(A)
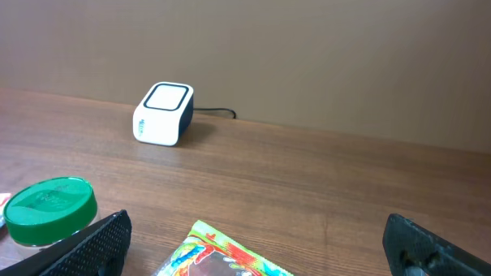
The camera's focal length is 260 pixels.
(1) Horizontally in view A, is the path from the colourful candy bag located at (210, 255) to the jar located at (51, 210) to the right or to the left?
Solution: left
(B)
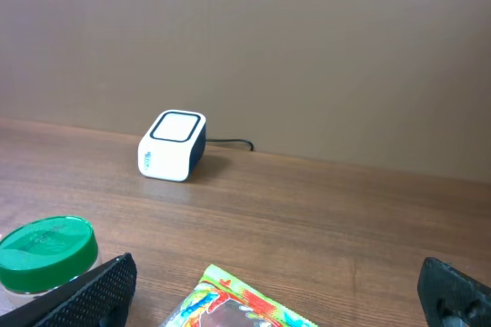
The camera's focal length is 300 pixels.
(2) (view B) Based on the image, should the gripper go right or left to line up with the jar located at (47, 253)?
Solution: left
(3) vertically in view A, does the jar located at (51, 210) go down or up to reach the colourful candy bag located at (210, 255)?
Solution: down
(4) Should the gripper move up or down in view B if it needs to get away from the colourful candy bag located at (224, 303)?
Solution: up
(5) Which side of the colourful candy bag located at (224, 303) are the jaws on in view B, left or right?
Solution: right
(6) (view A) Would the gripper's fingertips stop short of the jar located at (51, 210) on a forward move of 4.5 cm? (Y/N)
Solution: Y
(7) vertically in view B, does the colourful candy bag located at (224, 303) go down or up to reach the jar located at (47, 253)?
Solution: up
